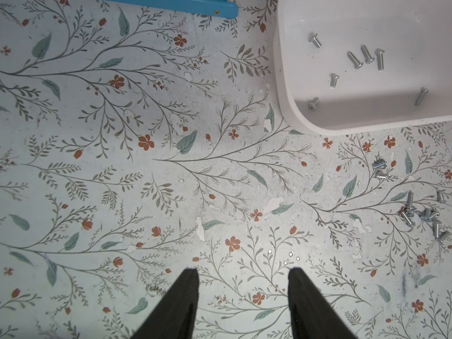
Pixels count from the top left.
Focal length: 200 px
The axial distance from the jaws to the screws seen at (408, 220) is 15 centimeters.
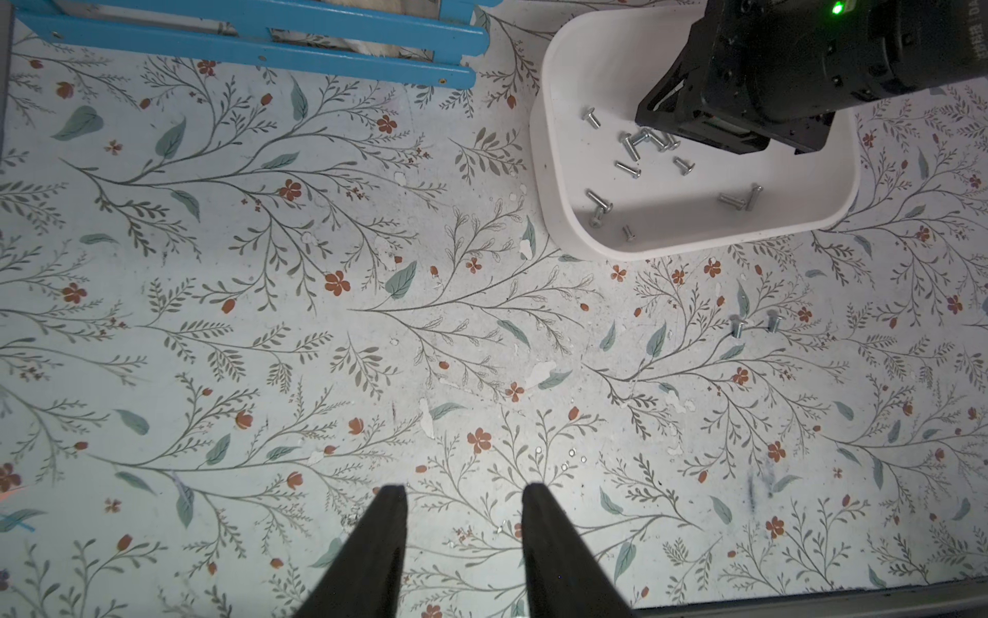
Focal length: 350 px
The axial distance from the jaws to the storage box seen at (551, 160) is 19 centimeters.
